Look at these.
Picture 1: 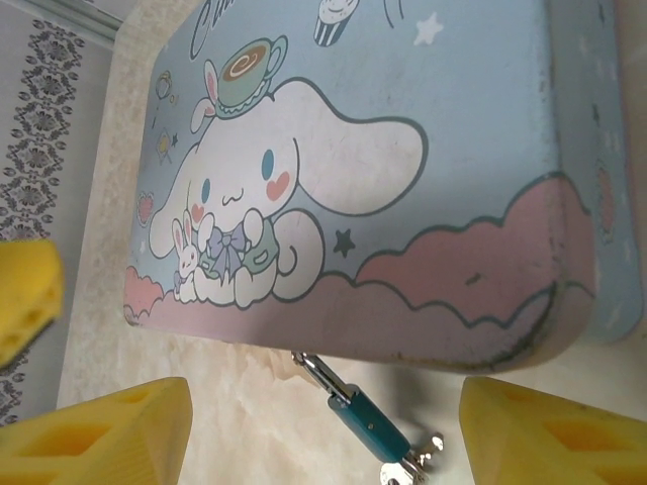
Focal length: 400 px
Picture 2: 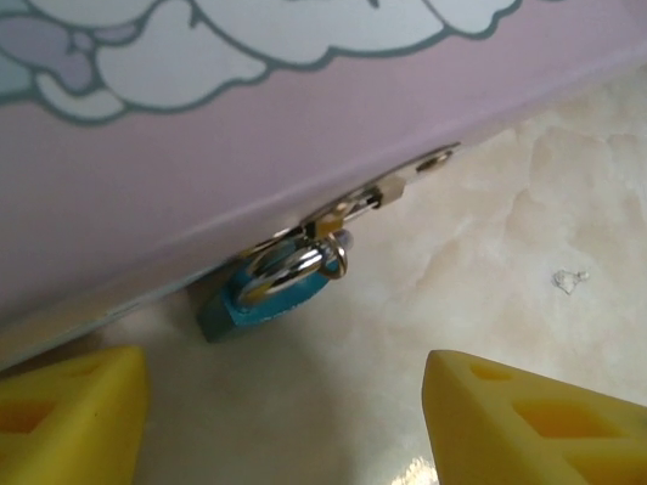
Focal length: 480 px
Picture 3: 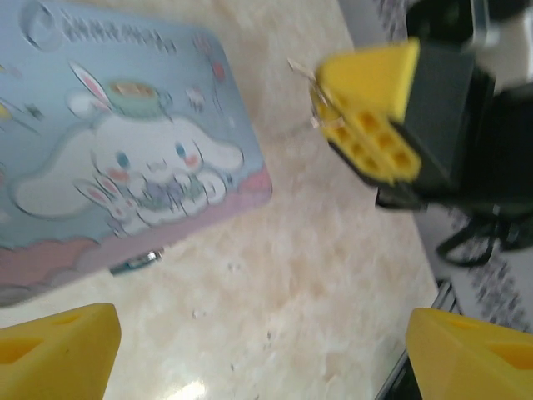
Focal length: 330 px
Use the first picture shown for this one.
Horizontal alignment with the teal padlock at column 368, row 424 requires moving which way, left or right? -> right
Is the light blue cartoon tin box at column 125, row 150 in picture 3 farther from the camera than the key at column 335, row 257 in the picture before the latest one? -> yes
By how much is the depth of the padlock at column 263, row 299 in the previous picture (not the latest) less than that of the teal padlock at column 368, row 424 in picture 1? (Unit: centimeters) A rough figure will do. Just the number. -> 4
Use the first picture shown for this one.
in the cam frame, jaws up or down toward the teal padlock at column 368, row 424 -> down
